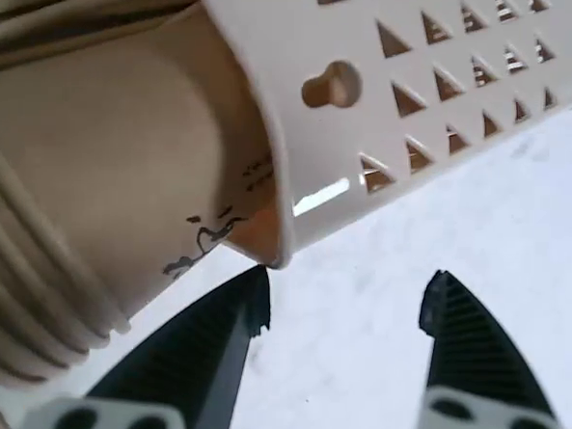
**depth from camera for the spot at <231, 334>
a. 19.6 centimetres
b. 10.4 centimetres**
b

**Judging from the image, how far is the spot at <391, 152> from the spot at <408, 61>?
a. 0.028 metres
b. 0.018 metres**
a

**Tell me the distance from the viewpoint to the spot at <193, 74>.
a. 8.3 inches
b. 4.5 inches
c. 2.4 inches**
b

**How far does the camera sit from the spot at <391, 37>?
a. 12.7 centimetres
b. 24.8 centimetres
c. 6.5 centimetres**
a

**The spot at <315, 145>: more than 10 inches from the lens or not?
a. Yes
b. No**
b

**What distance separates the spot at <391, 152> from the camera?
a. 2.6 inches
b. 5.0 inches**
b

